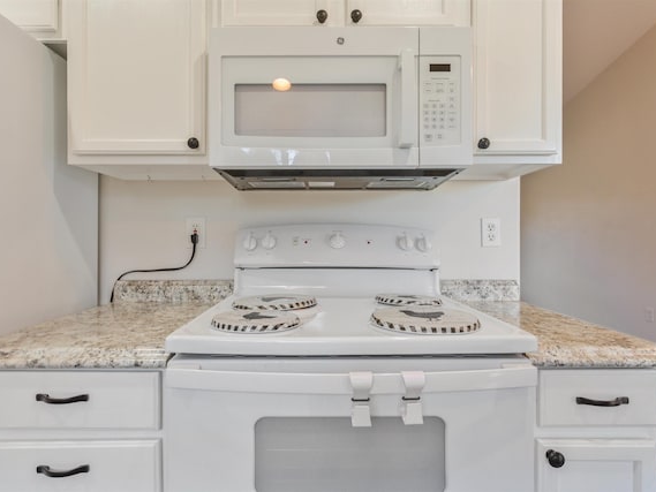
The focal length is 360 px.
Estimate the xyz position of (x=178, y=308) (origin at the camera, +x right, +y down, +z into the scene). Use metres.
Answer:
(-0.56, 0.23, 1.34)

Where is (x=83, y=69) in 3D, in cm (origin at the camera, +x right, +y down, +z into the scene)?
(-77, -56, 113)

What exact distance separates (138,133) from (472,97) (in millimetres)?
1060

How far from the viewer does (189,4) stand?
1137 millimetres

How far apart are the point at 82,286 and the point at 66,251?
0.16m

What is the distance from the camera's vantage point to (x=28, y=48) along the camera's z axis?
1.10 meters

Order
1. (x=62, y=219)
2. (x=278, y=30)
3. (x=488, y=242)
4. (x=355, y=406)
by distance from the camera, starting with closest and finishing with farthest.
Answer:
(x=355, y=406) → (x=278, y=30) → (x=62, y=219) → (x=488, y=242)

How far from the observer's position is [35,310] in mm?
1136

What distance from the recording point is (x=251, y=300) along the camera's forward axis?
1.19 meters

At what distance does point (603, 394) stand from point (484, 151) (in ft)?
2.42

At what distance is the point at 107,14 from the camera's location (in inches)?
44.3

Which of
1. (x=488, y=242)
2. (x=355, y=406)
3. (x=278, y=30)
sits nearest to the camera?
(x=355, y=406)

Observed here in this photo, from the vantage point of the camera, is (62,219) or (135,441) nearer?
(135,441)

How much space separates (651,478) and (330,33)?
4.57ft

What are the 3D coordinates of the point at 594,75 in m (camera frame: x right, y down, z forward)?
(2.90, -1.86, 4.00)

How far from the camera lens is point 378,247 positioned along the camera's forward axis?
140 centimetres

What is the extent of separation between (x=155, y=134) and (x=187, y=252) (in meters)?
0.52

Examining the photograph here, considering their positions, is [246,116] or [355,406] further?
[246,116]

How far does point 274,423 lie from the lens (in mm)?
847

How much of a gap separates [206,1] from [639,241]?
4149 mm

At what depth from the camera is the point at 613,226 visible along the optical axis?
3.75 meters

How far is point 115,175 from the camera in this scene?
1421mm
